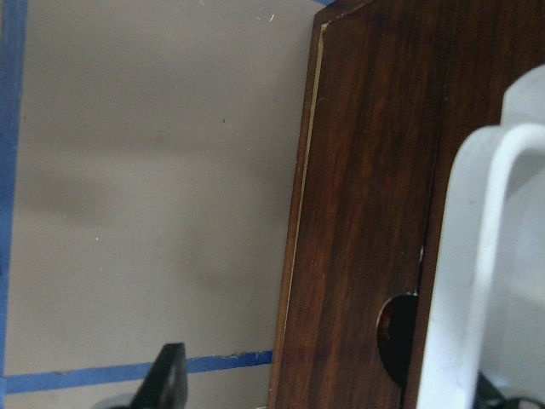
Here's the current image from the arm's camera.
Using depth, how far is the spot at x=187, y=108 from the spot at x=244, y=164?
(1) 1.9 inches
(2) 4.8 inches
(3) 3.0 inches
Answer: (1)
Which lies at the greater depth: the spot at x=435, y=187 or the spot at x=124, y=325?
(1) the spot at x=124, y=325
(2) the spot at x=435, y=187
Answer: (1)
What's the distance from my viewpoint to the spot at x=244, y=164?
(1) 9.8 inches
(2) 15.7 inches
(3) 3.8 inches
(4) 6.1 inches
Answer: (1)
